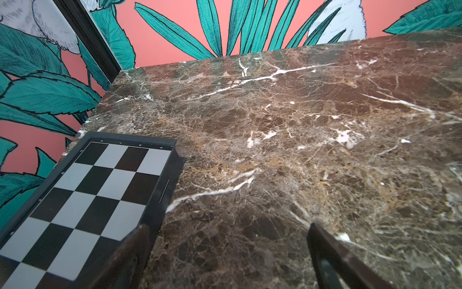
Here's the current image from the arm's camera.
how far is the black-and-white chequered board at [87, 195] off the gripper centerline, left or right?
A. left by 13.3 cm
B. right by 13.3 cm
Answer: A
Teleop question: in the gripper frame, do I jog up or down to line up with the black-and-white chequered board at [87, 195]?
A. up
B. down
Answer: B
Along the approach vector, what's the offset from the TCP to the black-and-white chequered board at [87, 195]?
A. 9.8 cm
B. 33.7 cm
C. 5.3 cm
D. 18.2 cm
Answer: C
